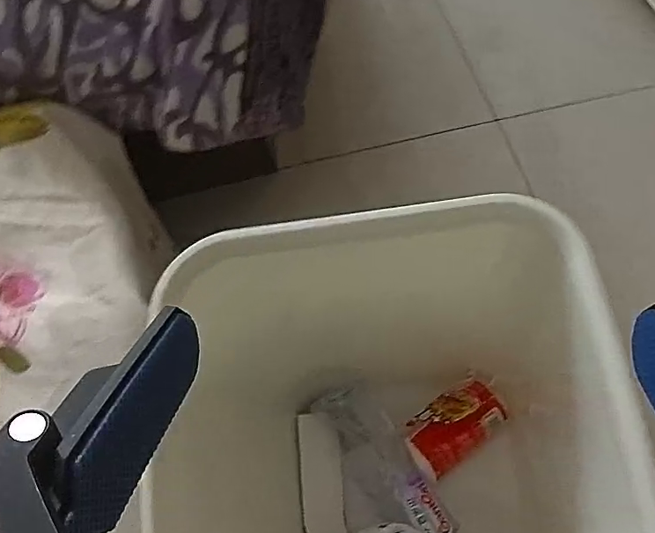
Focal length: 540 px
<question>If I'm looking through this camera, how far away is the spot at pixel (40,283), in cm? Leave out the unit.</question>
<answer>31.8</answer>
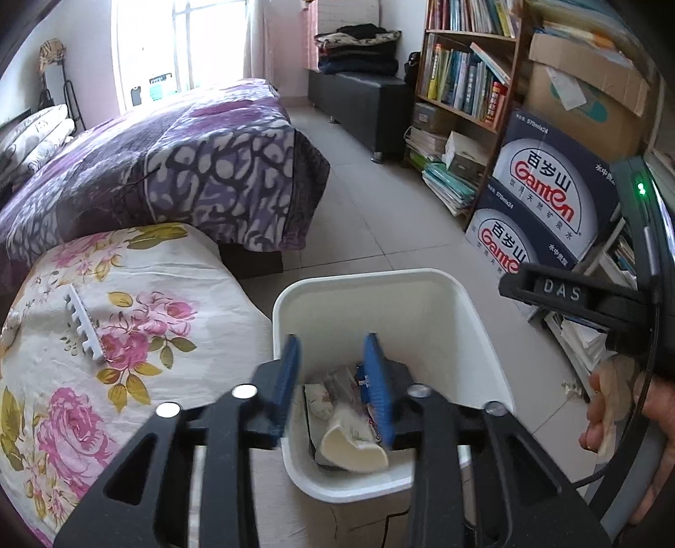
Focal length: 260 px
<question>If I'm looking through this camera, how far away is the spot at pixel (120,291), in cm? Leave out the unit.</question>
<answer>25.5</answer>
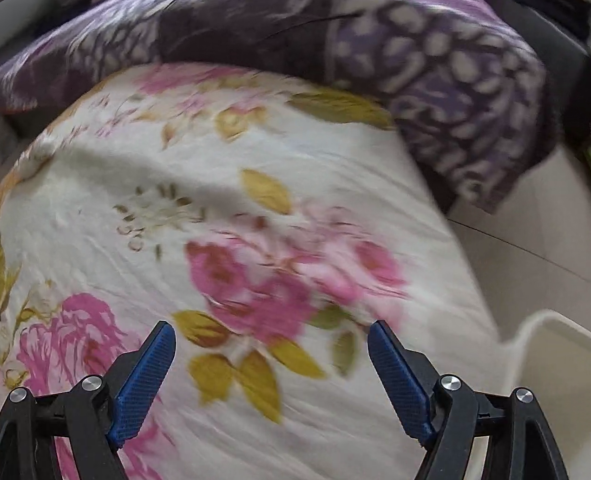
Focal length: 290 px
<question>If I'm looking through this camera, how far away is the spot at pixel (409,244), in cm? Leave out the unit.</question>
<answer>19.9</answer>
